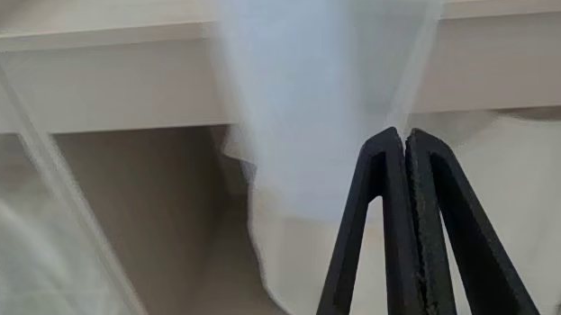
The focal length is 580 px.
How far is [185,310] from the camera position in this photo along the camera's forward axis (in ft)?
2.837

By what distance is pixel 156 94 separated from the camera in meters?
0.530

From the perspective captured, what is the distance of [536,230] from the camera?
0.661 m

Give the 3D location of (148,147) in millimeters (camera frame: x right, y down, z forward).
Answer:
(-169, -13, 788)

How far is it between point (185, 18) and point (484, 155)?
0.354 metres

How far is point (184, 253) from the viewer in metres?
0.871

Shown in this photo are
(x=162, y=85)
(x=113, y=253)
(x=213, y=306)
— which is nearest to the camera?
(x=162, y=85)

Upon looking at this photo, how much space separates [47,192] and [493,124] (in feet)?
1.923

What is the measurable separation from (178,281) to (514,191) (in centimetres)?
47.9

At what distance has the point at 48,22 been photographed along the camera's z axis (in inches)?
20.39

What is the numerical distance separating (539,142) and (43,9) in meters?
0.502

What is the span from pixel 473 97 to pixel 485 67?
0.100ft

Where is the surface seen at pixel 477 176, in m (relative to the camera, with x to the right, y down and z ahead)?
(0.222, 0.021, 0.642)

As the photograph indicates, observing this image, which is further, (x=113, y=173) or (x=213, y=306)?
(x=213, y=306)

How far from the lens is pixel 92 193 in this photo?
658 mm

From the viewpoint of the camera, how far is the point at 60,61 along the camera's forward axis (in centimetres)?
52.5

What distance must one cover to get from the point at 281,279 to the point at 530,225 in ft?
1.062

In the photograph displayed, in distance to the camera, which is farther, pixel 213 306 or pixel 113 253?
pixel 213 306

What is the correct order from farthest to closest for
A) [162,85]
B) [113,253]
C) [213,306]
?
[213,306], [113,253], [162,85]

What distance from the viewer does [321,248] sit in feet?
2.430

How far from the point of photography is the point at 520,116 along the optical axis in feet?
1.988

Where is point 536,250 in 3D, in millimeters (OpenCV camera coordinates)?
(308, 112, 672)

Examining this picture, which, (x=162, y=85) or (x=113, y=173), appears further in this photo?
(x=113, y=173)
